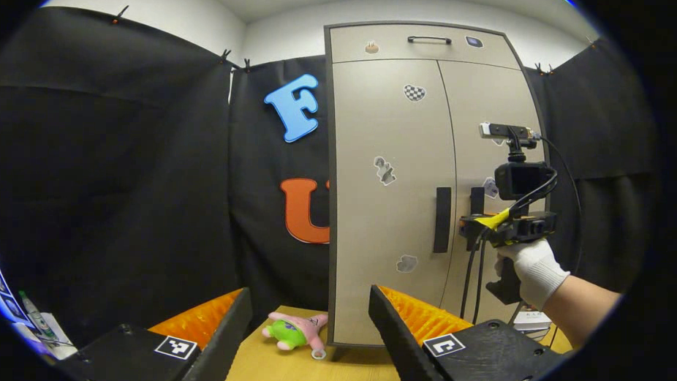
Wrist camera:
Tell me the distance from the viewpoint to the spot at pixel (184,304). (Unit: centimeters) No need to be exact. Write numbers in words.
sixty-six centimetres

How far does the camera sit from the spot at pixel (291,15)? (Unit: centimeters) No need to be exact. Write numbers in words.
one hundred twenty-one centimetres

Please report the distance between the lens and the spot at pixel (346,206). (Unit: centimeters) No need to be exact. Write numbers in words.
fifty centimetres

What is the direct line distance between the spot at pixel (284,187) and the spot at pixel (184,304)? (Unit: centimeters) No need to be exact. Write numbers in words.
seventy-one centimetres

Camera-to-spot at pixel (335,88) range? (Unit: centimeters) No need to be exact. Write numbers in words.
forty-nine centimetres

What's the depth to the spot at pixel (145,178)? (Unit: centimeters) No need to be exact. Write numbers in words.
fifty-seven centimetres

Compare the depth of the spot at pixel (284,187) and the spot at pixel (362,74); which is closer to the camera?
the spot at pixel (362,74)

